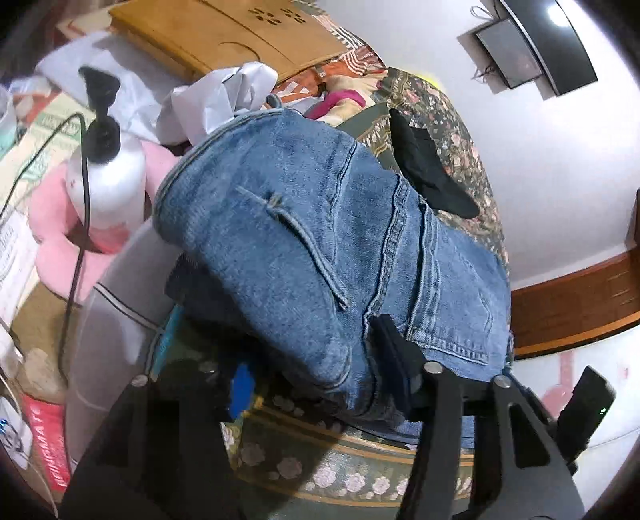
The spot at (147, 147) lies at roughly 8 in from the camera.
The distance from the spot at (147, 147) to the spot at (125, 275) is 6 in.
In this image, the depth of the spot at (433, 349) is roughly 5 in.
Of the spot at (125, 275) and the spot at (282, 317), nearest the camera position is the spot at (282, 317).
